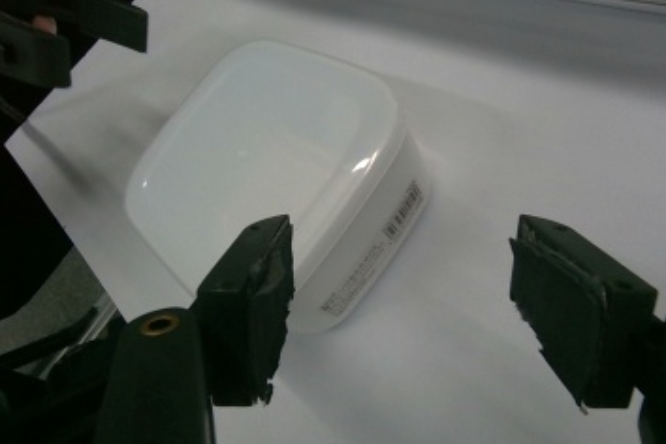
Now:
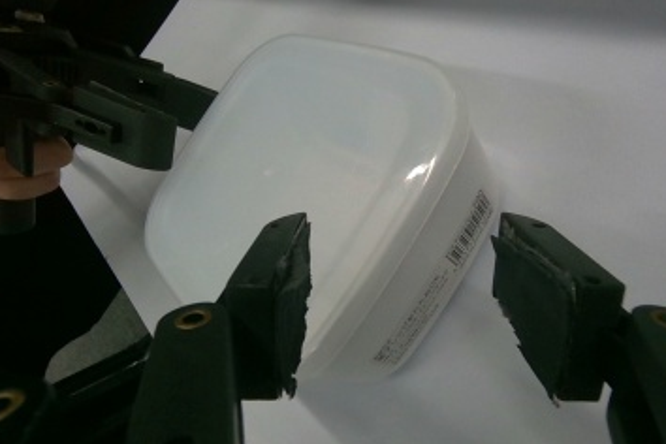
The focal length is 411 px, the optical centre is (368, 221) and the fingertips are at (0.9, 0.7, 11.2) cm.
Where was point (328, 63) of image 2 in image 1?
[296, 68]
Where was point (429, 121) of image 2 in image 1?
[374, 125]
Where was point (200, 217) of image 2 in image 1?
[177, 188]
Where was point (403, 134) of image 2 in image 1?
[353, 132]
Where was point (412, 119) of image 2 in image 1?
[361, 122]
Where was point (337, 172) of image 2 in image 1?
[298, 160]
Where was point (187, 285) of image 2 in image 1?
[164, 244]
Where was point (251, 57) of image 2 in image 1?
[228, 55]
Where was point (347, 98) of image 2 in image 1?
[309, 100]
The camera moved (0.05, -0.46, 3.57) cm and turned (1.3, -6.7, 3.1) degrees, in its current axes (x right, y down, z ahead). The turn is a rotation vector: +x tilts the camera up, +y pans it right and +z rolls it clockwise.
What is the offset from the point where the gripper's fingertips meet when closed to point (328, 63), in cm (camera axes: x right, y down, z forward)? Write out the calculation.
Same point in image 1: (296, 68)
Lens distortion: small
With the camera's turn undone = (296, 68) rotated by (-1.3, 6.7, -3.1) degrees = (337, 83)
Disparity in y = 83 - 63 = 20 px
Pixels from centre = 83 - 221 = -138 px
Depth = (focal length × move down - pixels from centre × move ahead) / disparity = (411 × (-0.46) - (-138) × 3.57) / 20 = (-189.06 - (-492.66)) / 20 = 303.6 / 20 = 15.2 cm
Right of the camera = (x - centre x) × depth / focal length = (328 - 368) × 15.2 / 411 = -1.5 cm
Down from the camera = (y - centre y) × depth / focal length = (63 - 221) × 15.2 / 411 = -5.8 cm
Offset = (right, down, depth) - fingertips = (-1.5, -5.8, 15.2) - (0.9, 0.7, 11.2) = (-2.4, -6.5, 4.0) cm
If I closed now, would that point be between the fingertips? no
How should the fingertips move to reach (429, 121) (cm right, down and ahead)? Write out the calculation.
Same point in image 1: (374, 125)
Lens distortion: small, but the point shifts too little to triangulate reliably
Estimated depth ≈ 11.8 cm
Right of the camera = (x - centre x) × depth / focal length = (429 - 368) × 11.8 / 411 = 1.8 cm
Down from the camera = (y - centre y) × depth / focal length = (121 - 221) × 11.8 / 411 = -2.9 cm
Offset = (right, down, depth) - fingertips = (1.8, -2.9, 11.8) - (0.9, 0.7, 11.2) = (0.9, -3.6, 0.6) cm
If I closed now, would that point be between the fingertips? no
